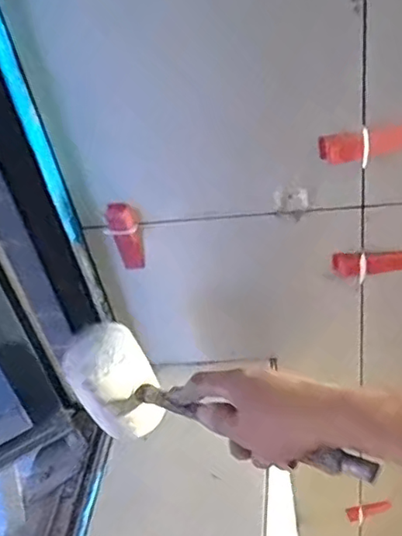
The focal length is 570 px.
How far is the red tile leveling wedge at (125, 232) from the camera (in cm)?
57.2
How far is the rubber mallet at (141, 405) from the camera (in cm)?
48.6
